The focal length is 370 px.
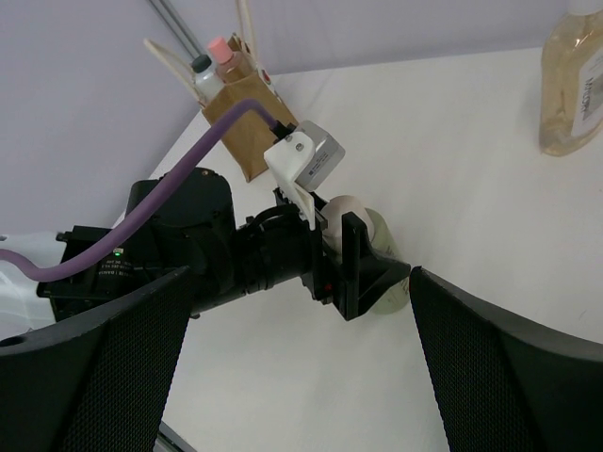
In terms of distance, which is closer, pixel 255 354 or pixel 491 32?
pixel 255 354

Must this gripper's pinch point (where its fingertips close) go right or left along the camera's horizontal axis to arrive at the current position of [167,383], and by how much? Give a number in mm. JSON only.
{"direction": "left", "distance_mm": 44}

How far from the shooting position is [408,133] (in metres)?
0.562

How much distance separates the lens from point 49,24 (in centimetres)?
68.4

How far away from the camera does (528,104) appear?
49.0 centimetres

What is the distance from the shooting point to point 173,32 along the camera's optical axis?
87.6 cm

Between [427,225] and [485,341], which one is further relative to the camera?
[427,225]

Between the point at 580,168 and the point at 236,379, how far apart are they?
479 millimetres

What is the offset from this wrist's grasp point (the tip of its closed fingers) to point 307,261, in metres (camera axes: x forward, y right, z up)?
(0.153, 0.003, -0.009)

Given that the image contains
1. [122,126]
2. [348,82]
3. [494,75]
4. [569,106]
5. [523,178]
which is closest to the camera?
[569,106]

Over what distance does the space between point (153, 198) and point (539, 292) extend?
0.362 metres

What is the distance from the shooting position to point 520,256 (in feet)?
1.277

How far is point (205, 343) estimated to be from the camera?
1.705 ft

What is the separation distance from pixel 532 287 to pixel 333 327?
0.218m

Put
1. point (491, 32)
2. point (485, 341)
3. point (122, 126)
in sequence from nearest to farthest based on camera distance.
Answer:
point (485, 341)
point (491, 32)
point (122, 126)

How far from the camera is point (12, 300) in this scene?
244 mm

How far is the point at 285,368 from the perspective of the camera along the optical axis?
1.454 ft

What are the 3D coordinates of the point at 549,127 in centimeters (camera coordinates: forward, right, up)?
(41.6, 27.8, 11.7)

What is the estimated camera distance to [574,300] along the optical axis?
0.346 m

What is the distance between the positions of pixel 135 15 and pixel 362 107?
22.12 inches

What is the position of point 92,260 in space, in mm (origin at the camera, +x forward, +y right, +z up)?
(223, -130, -18)

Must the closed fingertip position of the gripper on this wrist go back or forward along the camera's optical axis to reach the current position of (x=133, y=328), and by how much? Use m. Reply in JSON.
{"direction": "back", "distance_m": 0.053}

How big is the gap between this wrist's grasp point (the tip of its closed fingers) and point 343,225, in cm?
12.6

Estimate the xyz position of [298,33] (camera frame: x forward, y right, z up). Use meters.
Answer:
(0.756, -0.016, 0.406)

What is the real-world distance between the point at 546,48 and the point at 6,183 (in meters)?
0.856

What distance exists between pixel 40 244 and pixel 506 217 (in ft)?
1.475
